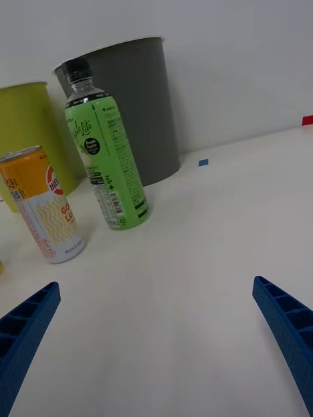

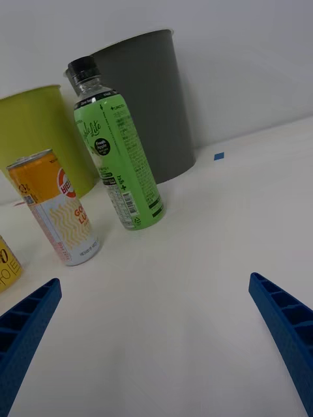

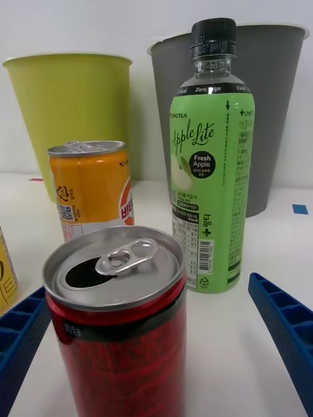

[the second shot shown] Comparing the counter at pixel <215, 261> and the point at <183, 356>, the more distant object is the counter at pixel <215, 261>.
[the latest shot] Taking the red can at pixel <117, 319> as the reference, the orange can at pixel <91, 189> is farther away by 8 centimetres.
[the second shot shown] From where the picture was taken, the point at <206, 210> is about 32 centimetres away.
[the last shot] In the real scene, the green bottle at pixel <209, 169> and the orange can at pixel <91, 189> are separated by 8 centimetres, point to point.
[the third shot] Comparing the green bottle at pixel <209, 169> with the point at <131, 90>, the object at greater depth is the point at <131, 90>.
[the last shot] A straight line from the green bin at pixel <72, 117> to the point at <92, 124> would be 3 centimetres long.
